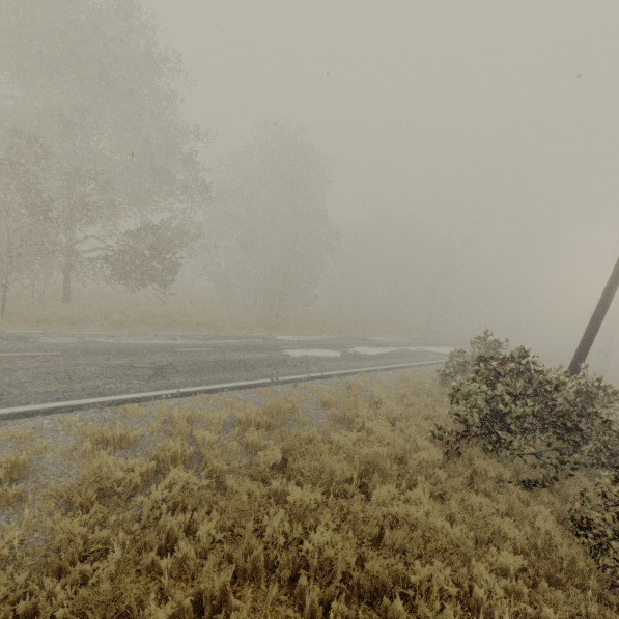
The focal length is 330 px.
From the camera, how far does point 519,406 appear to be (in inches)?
277

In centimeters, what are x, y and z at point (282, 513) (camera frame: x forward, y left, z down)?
(486, 39, 298)

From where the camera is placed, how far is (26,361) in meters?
8.91

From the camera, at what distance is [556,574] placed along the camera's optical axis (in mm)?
4618

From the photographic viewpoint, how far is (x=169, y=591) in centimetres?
363

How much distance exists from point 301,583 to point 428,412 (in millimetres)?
7745

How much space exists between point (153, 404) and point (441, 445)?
7283 millimetres

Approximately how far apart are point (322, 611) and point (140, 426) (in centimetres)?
498

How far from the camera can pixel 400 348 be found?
73.2 ft

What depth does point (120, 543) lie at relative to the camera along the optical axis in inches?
151

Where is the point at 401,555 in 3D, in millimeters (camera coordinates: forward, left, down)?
(4404, -1228, 3260)

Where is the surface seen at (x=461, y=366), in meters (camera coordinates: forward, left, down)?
(12.55, -5.80, 2.17)

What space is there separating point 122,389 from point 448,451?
7868 mm

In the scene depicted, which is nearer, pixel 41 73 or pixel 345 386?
pixel 345 386

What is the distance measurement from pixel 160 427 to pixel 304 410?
3829 mm

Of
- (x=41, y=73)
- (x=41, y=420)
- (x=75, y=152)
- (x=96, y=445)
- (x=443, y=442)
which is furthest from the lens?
(x=75, y=152)

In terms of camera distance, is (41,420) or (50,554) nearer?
(50,554)

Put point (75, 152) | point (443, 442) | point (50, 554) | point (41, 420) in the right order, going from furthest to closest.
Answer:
point (75, 152)
point (443, 442)
point (41, 420)
point (50, 554)

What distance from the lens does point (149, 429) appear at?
682 centimetres

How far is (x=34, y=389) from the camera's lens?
748 cm

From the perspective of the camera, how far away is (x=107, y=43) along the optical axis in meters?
15.4
